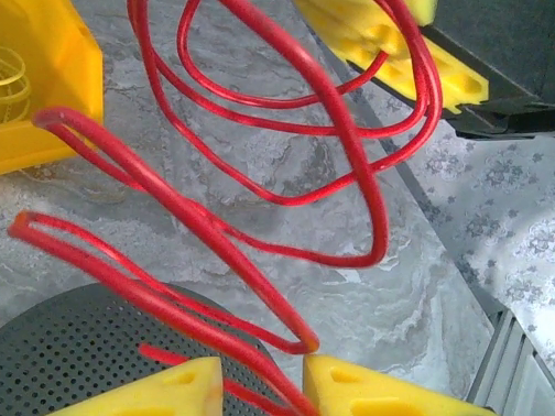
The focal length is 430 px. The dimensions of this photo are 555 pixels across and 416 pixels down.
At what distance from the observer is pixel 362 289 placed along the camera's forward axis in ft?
1.53

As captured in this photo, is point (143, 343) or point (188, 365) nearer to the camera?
point (188, 365)

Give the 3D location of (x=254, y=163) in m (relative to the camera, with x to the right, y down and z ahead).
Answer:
(-0.023, -0.045, 0.441)

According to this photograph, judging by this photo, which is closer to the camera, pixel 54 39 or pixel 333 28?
pixel 333 28

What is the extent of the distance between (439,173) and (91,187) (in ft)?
1.79

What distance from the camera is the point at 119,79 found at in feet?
1.22

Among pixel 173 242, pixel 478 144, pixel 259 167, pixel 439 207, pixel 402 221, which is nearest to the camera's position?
pixel 173 242

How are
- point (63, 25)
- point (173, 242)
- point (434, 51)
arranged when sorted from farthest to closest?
point (173, 242), point (63, 25), point (434, 51)

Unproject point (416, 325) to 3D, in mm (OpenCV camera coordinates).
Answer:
(161, 136, 506)

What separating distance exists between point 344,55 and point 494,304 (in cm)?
67.1

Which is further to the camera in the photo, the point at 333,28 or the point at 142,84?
the point at 142,84

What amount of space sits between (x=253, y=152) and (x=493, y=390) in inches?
16.89

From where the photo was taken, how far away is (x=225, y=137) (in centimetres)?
42.9

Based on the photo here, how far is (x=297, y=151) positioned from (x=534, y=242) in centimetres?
39.4

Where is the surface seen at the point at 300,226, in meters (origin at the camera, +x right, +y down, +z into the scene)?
(0.023, 0.019, 0.445)

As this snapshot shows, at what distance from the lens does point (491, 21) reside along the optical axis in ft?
0.34

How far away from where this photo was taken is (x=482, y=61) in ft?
0.35

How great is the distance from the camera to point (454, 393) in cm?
49.7

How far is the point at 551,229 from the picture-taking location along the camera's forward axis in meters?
0.62

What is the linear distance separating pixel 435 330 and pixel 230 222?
0.990 ft

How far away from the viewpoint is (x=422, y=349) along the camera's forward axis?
0.49m

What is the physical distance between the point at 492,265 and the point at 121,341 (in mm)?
630

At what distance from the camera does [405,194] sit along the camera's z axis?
628mm
